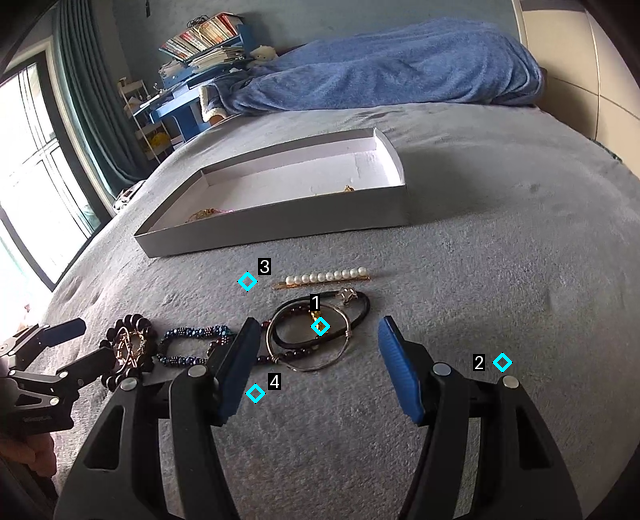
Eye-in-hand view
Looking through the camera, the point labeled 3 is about 19 cm away.
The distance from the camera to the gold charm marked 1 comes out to 14 cm.
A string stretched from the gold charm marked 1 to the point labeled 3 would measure 8 cm.
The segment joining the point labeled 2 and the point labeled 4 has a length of 14 cm.
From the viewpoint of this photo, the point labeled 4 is 12 cm away.
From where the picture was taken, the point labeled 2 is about 10 cm away.
